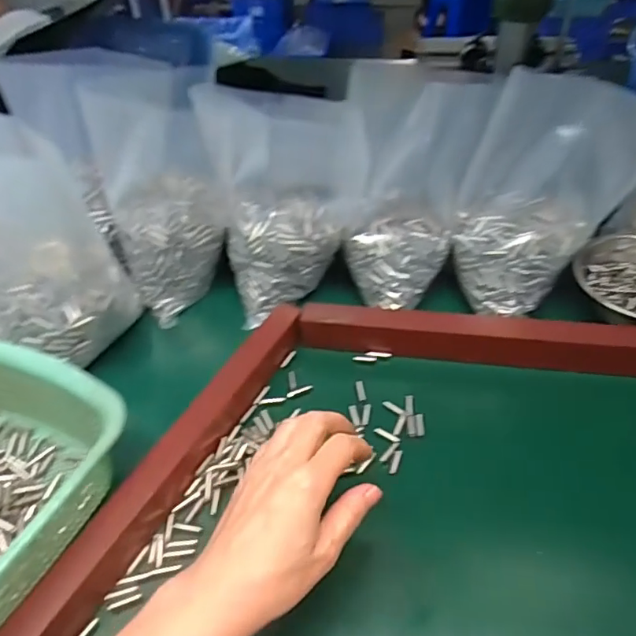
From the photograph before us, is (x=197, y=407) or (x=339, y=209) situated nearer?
(x=197, y=407)

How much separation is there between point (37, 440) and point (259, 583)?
0.279 metres

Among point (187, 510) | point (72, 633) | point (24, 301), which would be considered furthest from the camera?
point (24, 301)

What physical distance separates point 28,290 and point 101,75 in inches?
8.11

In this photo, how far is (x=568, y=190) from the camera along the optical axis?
472 mm

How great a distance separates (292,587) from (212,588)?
0.040 metres

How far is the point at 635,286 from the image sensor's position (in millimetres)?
486

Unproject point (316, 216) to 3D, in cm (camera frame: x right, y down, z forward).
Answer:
(-0.2, -10.3, 52.2)

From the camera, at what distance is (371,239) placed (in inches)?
19.77

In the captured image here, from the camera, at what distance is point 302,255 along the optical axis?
50.7 cm

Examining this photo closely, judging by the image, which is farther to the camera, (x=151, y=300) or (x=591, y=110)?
(x=151, y=300)

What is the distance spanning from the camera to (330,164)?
509 mm

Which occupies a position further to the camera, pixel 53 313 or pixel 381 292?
pixel 381 292

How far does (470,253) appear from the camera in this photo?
0.492 m

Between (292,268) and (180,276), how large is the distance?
0.389 ft

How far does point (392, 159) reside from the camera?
18.51 inches

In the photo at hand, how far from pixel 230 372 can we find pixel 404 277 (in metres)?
0.191

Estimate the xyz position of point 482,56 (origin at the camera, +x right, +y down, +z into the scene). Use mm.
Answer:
(211, -334, 661)

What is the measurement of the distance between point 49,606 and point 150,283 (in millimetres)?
311

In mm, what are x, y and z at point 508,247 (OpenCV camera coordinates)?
(175, -65, 474)

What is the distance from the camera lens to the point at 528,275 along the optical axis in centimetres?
47.9

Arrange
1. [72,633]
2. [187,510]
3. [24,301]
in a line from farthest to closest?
[24,301] > [187,510] > [72,633]

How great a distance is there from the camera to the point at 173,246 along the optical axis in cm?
51.6
